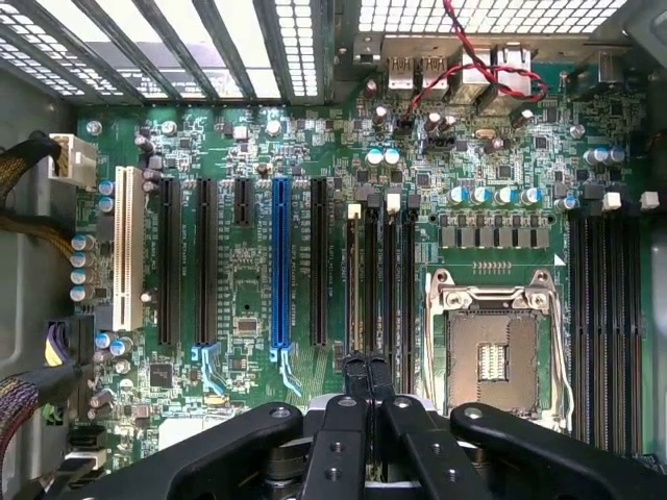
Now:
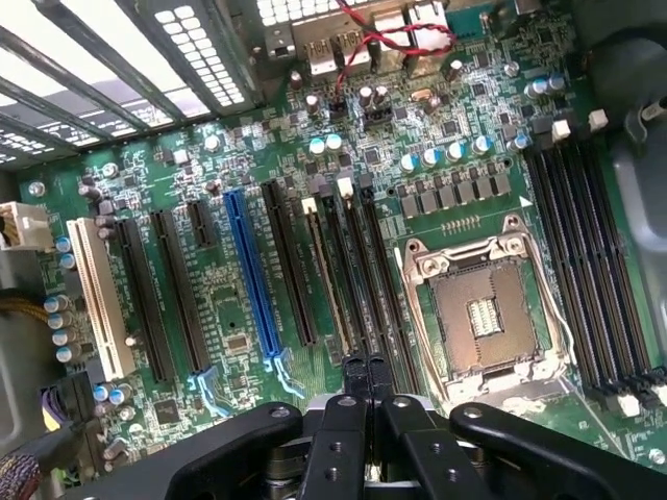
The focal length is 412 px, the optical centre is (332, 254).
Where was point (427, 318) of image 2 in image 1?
[437, 349]
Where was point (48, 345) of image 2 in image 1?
[64, 281]
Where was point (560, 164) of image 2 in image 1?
[601, 233]
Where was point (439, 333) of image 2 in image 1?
[444, 367]
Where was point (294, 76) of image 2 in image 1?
[370, 85]
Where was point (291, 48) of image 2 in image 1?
[376, 57]
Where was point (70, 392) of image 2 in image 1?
[75, 331]
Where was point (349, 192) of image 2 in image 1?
[396, 208]
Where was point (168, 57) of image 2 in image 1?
[266, 37]
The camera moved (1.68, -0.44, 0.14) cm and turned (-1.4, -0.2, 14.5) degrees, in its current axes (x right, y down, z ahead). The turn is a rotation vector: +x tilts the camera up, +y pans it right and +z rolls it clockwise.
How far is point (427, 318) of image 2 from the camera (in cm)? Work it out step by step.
Same point in image 1: (437, 349)
Lens distortion: small
Without the rotation = (437, 349) rotated by (1.4, 0.2, -14.5) degrees = (457, 309)
Shift in x = 457 - 427 = 30 px
Pixels from centre = 457 - 332 = 125 px
Depth = (focal length * move right - pixels from centre * move ahead) / shift = (412 * 1.68 - 125 * 0.14) / 30 = (692.16 - 17.5) / 30 = 674.66 / 30 = 22.5 cm
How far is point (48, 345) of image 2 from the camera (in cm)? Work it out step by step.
Same point in image 1: (64, 281)
Lens distortion: small
Without the rotation = (64, 281) rotated by (1.4, 0.2, -14.5) degrees = (81, 337)
Shift in x = 81 - 48 = 33 px
Pixels from centre = 81 - 332 = -251 px
Depth = (focal length * move right - pixels from centre * move ahead) / shift = (412 * 1.68 - (-251) * 0.14) / 33 = (692.16 - (-35.14)) / 33 = 727.3 / 33 = 22.0 cm
